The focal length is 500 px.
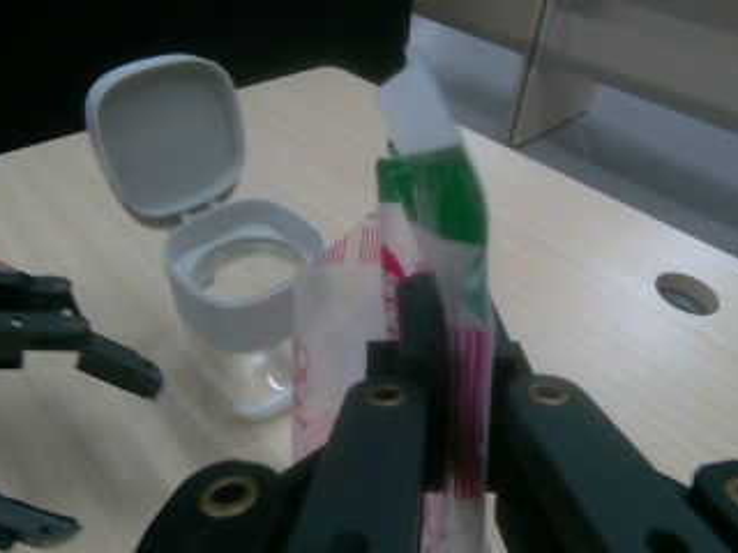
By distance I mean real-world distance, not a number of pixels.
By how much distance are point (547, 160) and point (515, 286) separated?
1.377 meters

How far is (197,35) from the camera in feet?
3.041

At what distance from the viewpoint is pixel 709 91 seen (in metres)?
1.345

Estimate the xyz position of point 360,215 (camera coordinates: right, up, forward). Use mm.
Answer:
(-7, 56, 459)

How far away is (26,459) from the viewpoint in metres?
0.281

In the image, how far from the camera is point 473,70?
212.9 centimetres

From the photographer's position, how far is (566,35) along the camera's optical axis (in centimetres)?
151.2

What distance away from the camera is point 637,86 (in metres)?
1.466

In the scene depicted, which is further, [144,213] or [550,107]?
[550,107]

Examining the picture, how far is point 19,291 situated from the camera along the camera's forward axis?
0.227 meters

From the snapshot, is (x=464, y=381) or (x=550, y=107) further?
(x=550, y=107)

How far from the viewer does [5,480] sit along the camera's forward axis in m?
0.272

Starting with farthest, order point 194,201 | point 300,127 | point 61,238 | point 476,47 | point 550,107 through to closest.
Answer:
point 476,47 > point 550,107 > point 300,127 > point 61,238 > point 194,201

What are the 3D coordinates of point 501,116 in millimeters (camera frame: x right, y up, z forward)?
(483, 582, 1798)

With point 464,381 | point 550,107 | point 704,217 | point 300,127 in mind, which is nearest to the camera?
point 464,381

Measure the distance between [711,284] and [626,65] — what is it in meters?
1.313

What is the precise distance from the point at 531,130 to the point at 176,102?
1.631m

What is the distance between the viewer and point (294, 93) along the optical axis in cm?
64.5

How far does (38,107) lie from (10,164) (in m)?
0.360

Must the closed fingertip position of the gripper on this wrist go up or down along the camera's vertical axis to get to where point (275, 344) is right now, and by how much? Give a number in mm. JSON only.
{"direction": "down", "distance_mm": 30}

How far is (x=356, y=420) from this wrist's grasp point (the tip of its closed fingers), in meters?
0.050

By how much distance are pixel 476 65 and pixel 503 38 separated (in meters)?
0.539

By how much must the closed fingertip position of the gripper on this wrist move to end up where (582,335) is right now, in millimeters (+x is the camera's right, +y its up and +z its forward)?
(143, -37, 249)

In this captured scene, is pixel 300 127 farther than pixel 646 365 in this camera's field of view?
Yes

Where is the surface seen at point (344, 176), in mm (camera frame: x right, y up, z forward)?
(-24, 101, 505)

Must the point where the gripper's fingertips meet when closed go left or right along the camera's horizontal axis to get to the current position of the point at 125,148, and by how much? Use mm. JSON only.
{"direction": "left", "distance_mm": 127}

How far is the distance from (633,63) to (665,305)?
1.349 meters
